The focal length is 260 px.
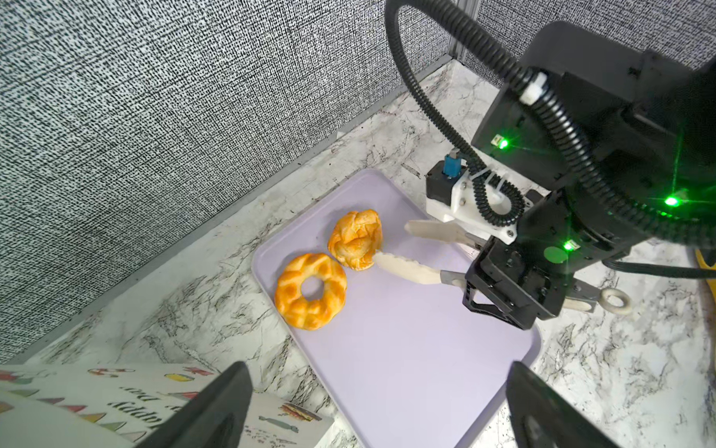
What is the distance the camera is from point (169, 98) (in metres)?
0.35

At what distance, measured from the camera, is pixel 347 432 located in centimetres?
32.7

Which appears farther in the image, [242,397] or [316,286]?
[316,286]

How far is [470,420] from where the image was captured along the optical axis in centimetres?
31.6

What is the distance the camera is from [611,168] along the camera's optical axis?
4.95 inches

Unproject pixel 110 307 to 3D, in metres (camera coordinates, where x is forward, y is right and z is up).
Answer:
(0.421, -0.374, -0.119)

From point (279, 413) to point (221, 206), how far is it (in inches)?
13.70

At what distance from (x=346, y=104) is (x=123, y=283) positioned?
0.49 meters

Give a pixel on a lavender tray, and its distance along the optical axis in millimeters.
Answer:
(416, 352), 353 millimeters

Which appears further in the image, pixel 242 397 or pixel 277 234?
pixel 277 234

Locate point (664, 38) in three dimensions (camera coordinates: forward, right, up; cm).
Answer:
(37.3, 47.4, 27.0)

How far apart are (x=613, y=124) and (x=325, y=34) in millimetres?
428

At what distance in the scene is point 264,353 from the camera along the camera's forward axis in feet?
1.23

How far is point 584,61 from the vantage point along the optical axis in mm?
116

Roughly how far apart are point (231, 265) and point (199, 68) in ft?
0.86

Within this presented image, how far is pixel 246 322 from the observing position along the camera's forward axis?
1.296ft

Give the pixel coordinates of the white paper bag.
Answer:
(50, 412)

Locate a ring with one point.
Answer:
(311, 290)

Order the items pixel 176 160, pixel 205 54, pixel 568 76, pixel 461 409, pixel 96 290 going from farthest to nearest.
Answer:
pixel 96 290 → pixel 176 160 → pixel 205 54 → pixel 461 409 → pixel 568 76

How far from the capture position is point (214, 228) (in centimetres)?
46.5
